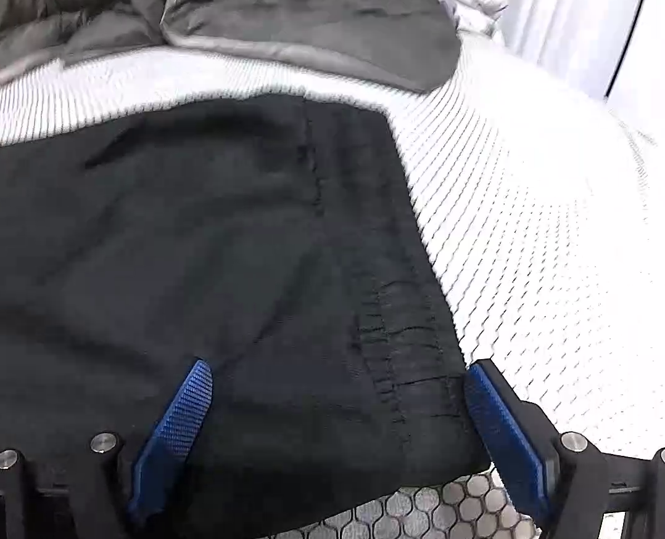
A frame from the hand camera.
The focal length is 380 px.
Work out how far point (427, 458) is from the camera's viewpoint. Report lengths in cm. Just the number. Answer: 11.4
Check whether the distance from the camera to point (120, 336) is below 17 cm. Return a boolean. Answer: true
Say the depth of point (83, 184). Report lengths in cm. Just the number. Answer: 18.3
